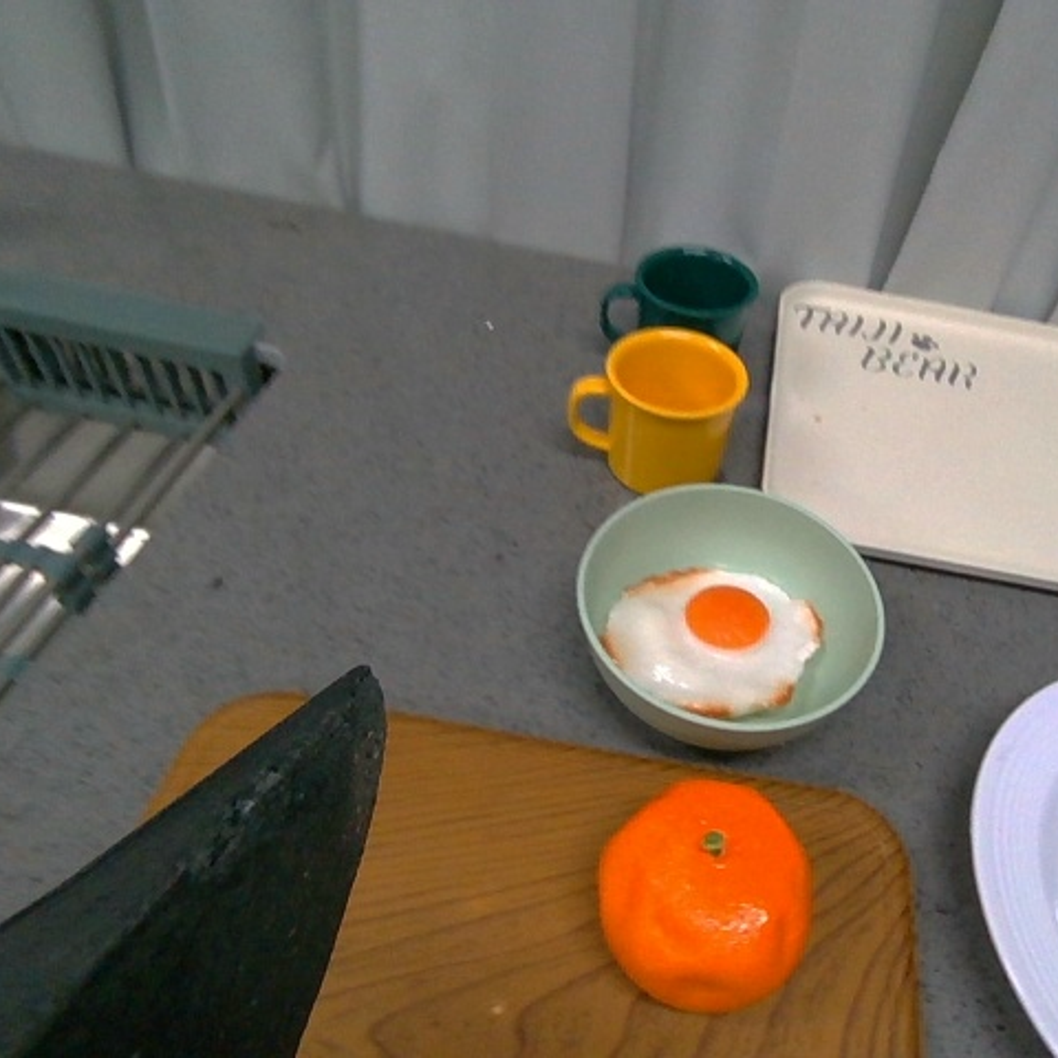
gripper opening for the orange @ (x=706, y=893) (metres):
0.071
the orange @ (x=706, y=893) camera range (metres):
0.279
